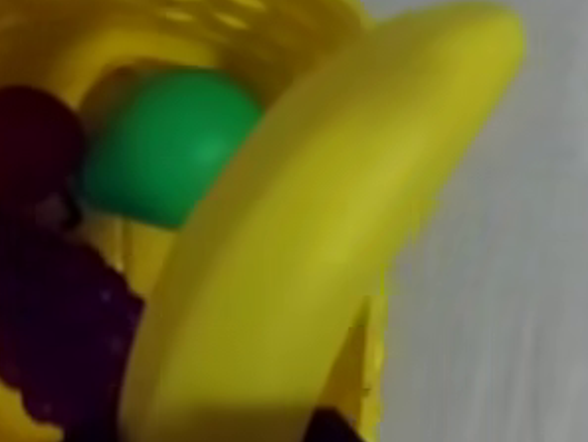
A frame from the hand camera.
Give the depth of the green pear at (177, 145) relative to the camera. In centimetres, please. about 28.4 cm
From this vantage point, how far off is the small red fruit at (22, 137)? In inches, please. about 11.3 in
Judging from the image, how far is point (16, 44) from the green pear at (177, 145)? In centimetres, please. about 8.4 cm
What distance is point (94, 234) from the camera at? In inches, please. about 12.5 in
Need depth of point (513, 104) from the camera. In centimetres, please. about 36.9 cm
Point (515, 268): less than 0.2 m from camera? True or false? false
